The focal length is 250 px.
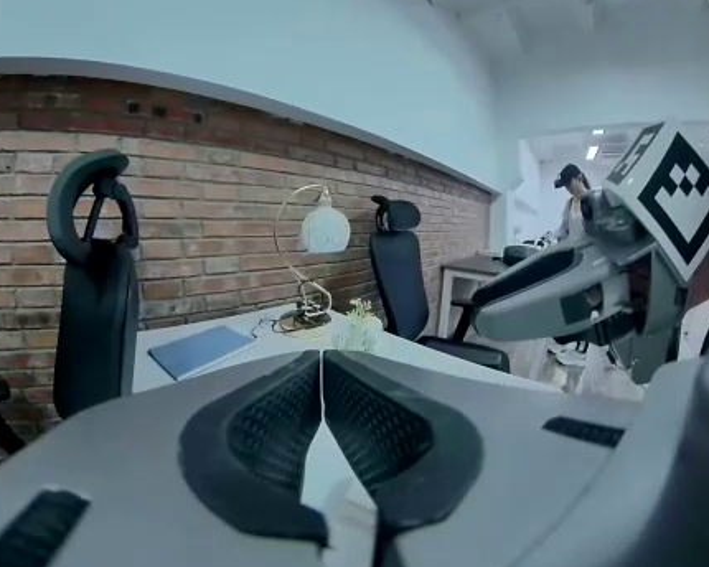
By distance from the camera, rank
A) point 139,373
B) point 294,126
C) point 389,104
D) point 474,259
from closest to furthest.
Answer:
1. point 139,373
2. point 294,126
3. point 389,104
4. point 474,259

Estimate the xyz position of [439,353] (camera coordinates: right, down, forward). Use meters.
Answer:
(0.204, 0.171, 0.599)

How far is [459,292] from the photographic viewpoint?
2156mm

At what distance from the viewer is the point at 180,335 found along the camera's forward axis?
0.557 metres

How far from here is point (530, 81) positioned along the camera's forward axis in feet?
6.612

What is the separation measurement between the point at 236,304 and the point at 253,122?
0.622 metres

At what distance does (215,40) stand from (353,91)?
549 mm

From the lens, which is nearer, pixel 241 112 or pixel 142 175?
pixel 142 175

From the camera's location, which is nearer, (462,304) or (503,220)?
(462,304)

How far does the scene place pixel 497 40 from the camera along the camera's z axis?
5.742 feet

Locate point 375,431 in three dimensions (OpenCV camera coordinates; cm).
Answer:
(0.8, 5.4, 8.7)

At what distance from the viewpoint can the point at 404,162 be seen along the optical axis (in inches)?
51.79

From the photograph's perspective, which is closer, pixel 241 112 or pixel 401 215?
pixel 241 112

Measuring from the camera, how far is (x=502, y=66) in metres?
2.121

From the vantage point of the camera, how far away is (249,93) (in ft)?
1.713

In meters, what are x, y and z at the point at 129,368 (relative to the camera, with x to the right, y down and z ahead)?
(-0.222, 0.099, 0.195)

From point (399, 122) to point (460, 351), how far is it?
1.024m

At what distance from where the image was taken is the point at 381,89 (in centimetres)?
89.5

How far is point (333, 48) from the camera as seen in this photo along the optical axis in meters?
0.671

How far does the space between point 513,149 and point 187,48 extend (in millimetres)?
3203

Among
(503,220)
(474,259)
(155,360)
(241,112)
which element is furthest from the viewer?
(503,220)

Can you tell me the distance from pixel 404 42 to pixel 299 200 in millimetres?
1116

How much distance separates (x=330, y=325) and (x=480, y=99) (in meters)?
2.557
